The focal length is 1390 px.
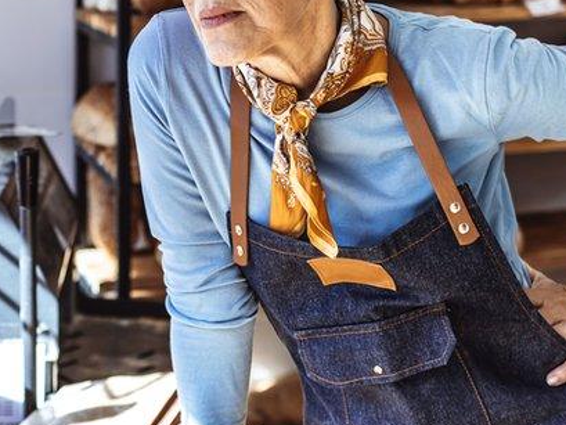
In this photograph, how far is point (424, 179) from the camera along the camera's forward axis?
5.25 ft

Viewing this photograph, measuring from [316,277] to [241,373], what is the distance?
0.15 metres

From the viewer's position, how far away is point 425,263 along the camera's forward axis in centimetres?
159

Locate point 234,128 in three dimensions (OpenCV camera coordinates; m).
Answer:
(-0.05, -0.09, 1.55)

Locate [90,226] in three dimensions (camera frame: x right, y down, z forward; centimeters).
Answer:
(-47, 3, 341)

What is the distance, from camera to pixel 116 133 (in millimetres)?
3032

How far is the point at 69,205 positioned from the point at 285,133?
1.30m

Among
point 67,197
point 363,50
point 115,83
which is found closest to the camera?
point 363,50

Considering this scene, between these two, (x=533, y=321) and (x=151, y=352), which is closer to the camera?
(x=533, y=321)

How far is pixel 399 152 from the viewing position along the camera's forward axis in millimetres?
1593

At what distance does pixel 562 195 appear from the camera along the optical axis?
12.6 ft

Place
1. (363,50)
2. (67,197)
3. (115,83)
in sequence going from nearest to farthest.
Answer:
(363,50) → (67,197) → (115,83)

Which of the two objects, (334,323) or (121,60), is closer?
(334,323)

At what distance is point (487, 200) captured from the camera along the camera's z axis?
1694mm

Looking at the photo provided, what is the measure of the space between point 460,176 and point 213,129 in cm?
30

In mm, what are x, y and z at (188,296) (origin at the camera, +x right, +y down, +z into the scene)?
(-111, 99, 1634)

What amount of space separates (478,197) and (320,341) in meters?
0.26

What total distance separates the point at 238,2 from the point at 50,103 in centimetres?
207

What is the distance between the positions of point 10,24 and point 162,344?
98cm

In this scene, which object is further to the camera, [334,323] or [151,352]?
[151,352]

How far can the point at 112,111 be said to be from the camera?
3.13 meters

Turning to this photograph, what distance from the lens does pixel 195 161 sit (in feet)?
5.19

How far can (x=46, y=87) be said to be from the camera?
339cm
